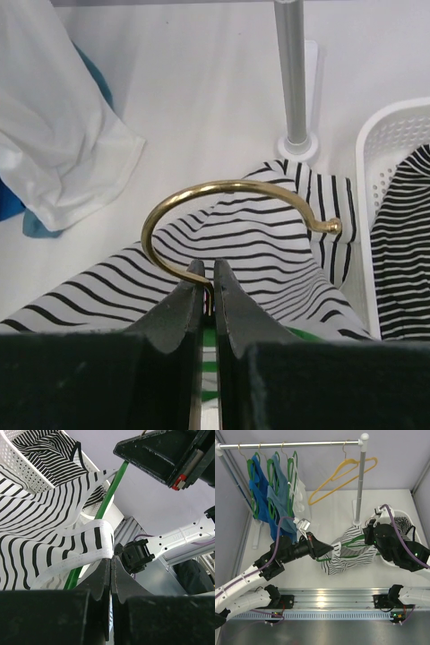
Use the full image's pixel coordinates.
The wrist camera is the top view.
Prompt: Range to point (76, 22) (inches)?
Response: 26.9in

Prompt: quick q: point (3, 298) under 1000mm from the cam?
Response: yep

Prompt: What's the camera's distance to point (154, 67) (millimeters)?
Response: 609mm

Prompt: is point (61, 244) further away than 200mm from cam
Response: yep

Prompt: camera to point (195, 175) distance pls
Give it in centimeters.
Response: 52.3cm

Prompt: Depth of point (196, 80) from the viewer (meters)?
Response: 0.585m

